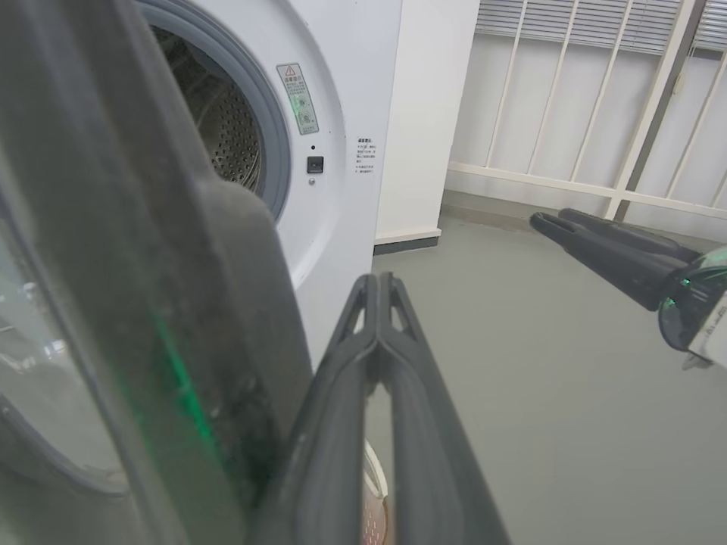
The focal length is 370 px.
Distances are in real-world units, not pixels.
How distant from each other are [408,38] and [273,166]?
777 millimetres

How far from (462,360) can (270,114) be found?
26.69 inches

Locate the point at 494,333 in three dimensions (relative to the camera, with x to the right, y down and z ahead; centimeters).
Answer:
(34.6, 16.3, 97.3)

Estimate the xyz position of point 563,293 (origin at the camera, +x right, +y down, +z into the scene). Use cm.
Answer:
(65.1, 6.9, 117.6)

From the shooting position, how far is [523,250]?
56.29 inches

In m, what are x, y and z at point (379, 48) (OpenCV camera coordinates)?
(0.019, -0.266, 0.429)

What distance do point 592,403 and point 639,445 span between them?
113 millimetres

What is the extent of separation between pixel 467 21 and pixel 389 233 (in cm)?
70.1

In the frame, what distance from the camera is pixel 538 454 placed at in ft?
2.209

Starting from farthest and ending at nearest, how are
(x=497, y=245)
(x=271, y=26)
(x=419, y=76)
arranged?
(x=497, y=245) → (x=419, y=76) → (x=271, y=26)

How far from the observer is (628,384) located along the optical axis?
2.762ft

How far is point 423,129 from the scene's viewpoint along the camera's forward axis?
1180mm

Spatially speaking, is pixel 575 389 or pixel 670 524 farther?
pixel 575 389

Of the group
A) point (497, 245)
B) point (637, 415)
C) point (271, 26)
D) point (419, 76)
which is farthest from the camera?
point (497, 245)

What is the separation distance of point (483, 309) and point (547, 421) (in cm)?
38.2

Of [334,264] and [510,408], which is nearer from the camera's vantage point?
[334,264]

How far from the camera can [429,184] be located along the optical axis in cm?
129.7

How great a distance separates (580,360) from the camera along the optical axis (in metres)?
0.903

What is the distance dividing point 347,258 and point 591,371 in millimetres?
706

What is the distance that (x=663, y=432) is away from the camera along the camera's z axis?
2.390ft

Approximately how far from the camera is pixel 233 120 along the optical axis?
1.491ft

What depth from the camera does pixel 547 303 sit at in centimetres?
112.2

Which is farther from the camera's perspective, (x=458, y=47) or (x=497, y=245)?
(x=497, y=245)
